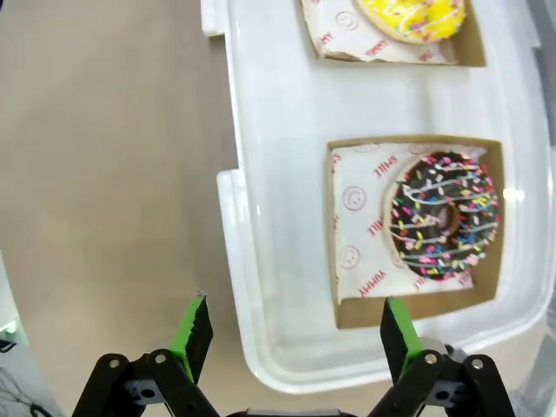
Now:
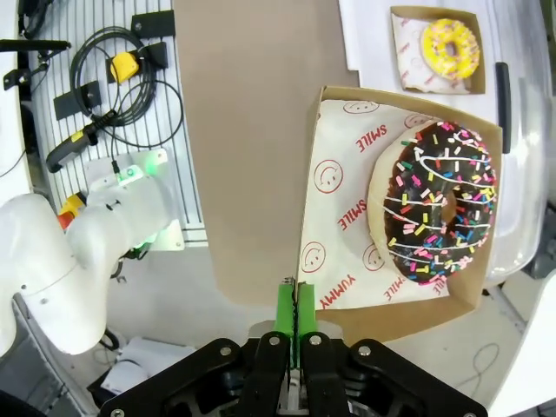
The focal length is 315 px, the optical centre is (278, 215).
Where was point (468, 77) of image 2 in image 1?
[448, 39]
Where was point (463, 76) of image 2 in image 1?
[439, 34]
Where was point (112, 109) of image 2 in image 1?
out of view
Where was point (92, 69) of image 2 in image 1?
out of view
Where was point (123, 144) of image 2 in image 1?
out of view
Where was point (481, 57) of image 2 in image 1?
[469, 5]
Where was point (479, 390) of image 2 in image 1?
out of view
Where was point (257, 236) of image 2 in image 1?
[89, 354]
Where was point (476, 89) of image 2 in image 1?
[470, 61]
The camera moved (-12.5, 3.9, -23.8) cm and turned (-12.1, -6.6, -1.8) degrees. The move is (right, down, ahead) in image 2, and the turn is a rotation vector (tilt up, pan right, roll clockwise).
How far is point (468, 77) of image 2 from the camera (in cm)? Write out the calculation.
Match in image 1: (448, 39)
Lens distortion: too large to triangulate
Depth by eye: about 38.4 cm
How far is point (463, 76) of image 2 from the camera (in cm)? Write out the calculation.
Match in image 1: (439, 34)
Lens distortion: too large to triangulate
Depth by eye: about 37.5 cm
